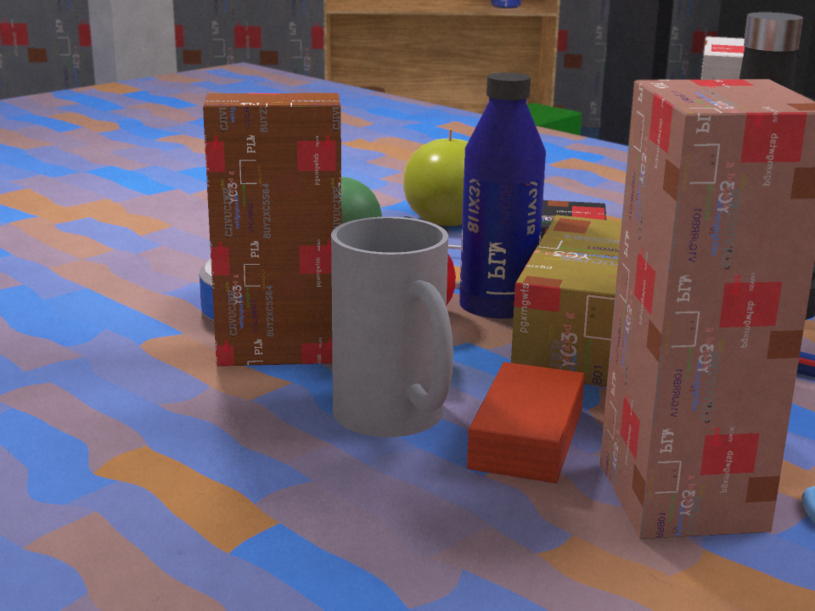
> In this photo, does the box at (x=709, y=303) lie less than 30 inches from the point the shot was taken from?
yep
> So how far is the box at (x=709, y=303) from the bottle at (x=501, y=198) in inches? Say it as you would aloud.
eleven inches
> Estimate the distance from the camera to the bottle at (x=501, y=198). Measure in inches. Say it as you would aloud.
thirty-one inches
> Tell me the distance between the spot at (x=237, y=352) and the mug at (x=390, y=325). Measure in inches. Say it as you would aloud.
six inches
